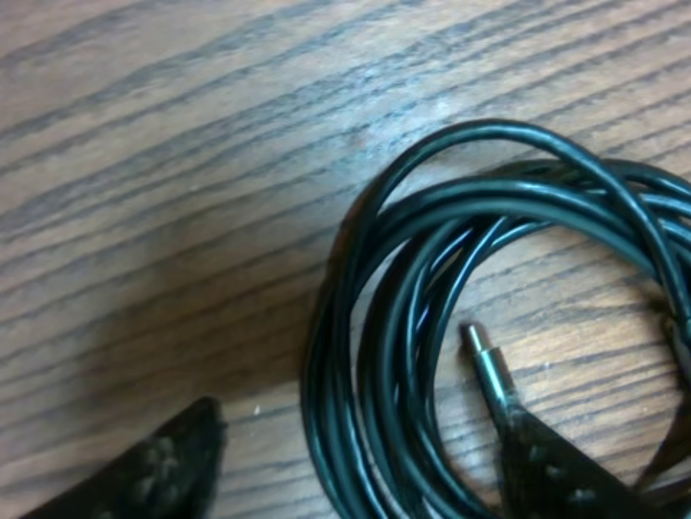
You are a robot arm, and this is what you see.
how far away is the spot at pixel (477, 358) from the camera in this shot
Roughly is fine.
It's roughly 12 cm from the lens.
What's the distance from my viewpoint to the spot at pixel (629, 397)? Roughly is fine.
Estimated at 13 cm.
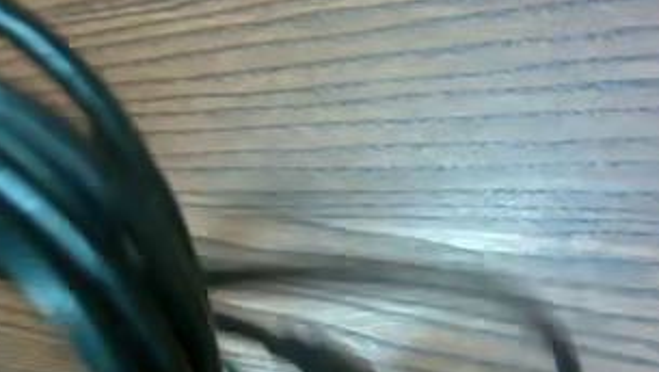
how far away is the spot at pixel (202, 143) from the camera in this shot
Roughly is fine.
It's roughly 27 cm from the lens.
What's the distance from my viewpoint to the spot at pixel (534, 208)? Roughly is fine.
Estimated at 25 cm.
